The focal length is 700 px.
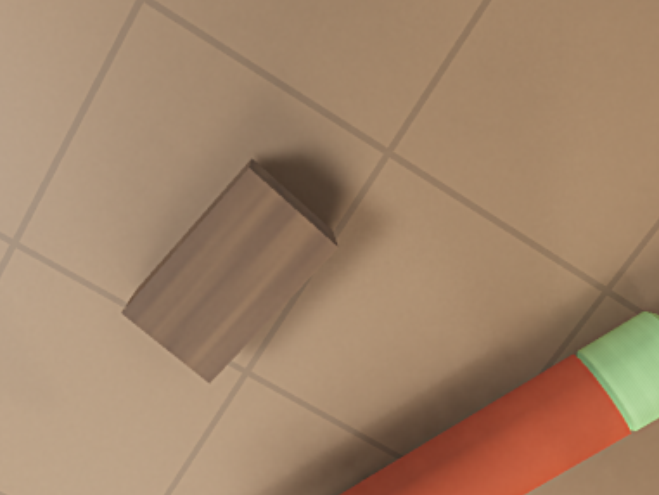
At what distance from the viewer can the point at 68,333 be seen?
121 mm

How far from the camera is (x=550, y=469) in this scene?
0.12m

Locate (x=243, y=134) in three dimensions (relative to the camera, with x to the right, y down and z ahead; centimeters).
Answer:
(-1.4, -1.8, 11.5)

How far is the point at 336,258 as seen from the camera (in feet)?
0.40

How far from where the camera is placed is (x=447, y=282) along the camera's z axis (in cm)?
12.3

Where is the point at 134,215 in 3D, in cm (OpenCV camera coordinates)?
(-3.3, -0.5, 11.7)

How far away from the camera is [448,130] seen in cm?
11.7

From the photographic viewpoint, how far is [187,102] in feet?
0.37

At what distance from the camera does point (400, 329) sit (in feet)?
0.41

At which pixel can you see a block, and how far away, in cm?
(230, 272), 10.8 cm

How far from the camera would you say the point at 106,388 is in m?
0.12
